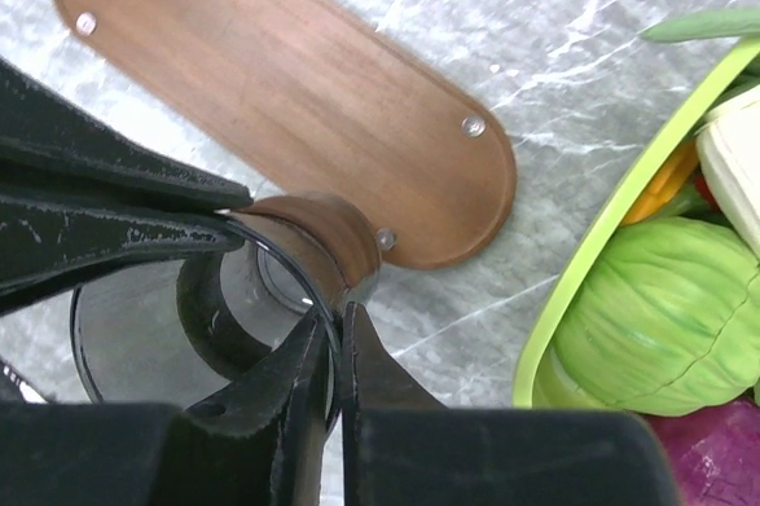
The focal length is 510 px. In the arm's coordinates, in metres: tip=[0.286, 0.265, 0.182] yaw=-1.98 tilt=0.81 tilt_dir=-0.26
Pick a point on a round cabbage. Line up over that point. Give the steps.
Round cabbage: pixel (658, 335)
Spot straight below the gripper: (361, 292)
Gap right in the image ≈ 0.117 m
Gap up in the image ≈ -0.019 m
Image right, in the arm's axes = (cos(yaw), sin(yaw)) = (cos(-1.98), sin(-1.98)) = (-0.398, -0.917)
Image up, in the arm's axes = (-sin(yaw), cos(yaw)) = (0.917, -0.398)
Move = gap right × image right + gap up × image up = 0.117 × (-0.398, -0.917) + (-0.019) × (0.917, -0.398) = (-0.064, -0.100) m
Target = tip + move = (0.286, 0.265) + (-0.064, -0.100) = (0.222, 0.165) m
Distance to move = √((-0.064)² + (-0.100)²) = 0.119 m
Lined up to begin with (within 0.02 m)? 0.119 ≥ 0.02, so no
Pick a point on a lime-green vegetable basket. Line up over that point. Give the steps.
Lime-green vegetable basket: pixel (557, 394)
Spot straight below the gripper: (361, 292)
Gap right in the image ≈ 0.097 m
Gap up in the image ≈ -0.073 m
Image right, in the arm's axes = (cos(yaw), sin(yaw)) = (cos(-1.98), sin(-1.98)) = (-0.398, -0.917)
Image up, in the arm's axes = (-sin(yaw), cos(yaw)) = (0.917, -0.398)
Move = gap right × image right + gap up × image up = 0.097 × (-0.398, -0.917) + (-0.073) × (0.917, -0.398) = (-0.106, -0.060) m
Target = tip + move = (0.286, 0.265) + (-0.106, -0.060) = (0.180, 0.205) m
Distance to move = √((-0.106)² + (-0.060)²) = 0.122 m
Lined up to begin with (within 0.02 m)? 0.122 ≥ 0.02, so no
